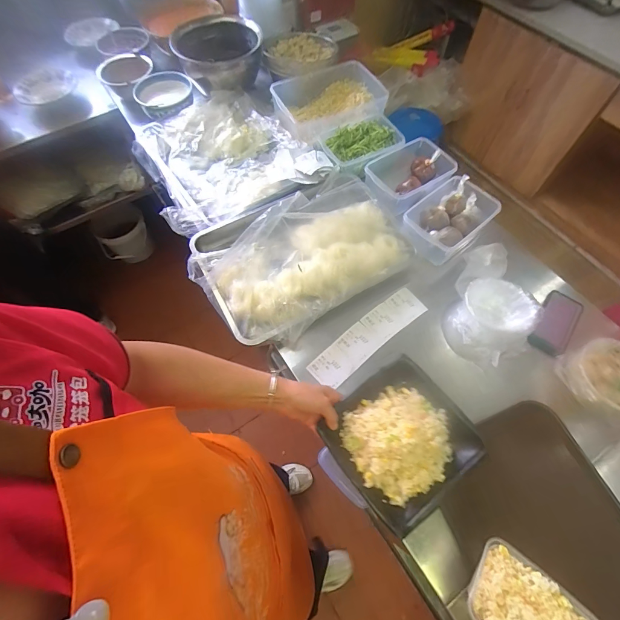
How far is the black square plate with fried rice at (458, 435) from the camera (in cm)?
55.7
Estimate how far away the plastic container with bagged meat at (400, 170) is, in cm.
96.4
